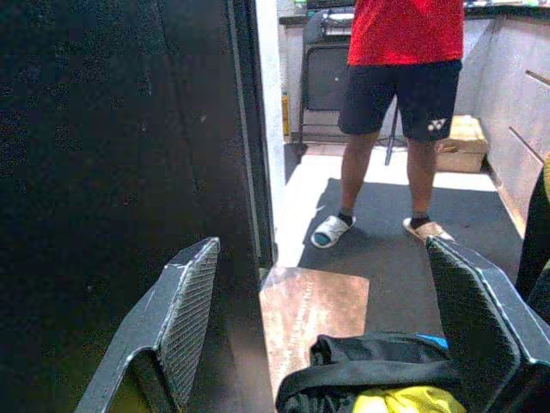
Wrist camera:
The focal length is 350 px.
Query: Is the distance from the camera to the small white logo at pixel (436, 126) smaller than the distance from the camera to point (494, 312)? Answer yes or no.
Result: No
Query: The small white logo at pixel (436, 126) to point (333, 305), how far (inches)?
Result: Approximately 27.0in.
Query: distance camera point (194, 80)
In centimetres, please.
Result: The camera is 25.6cm from point (194, 80).
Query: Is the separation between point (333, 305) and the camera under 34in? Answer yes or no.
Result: No
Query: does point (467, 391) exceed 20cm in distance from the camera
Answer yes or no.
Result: No
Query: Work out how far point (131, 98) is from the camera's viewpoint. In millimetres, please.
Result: Somewhere near 196mm.
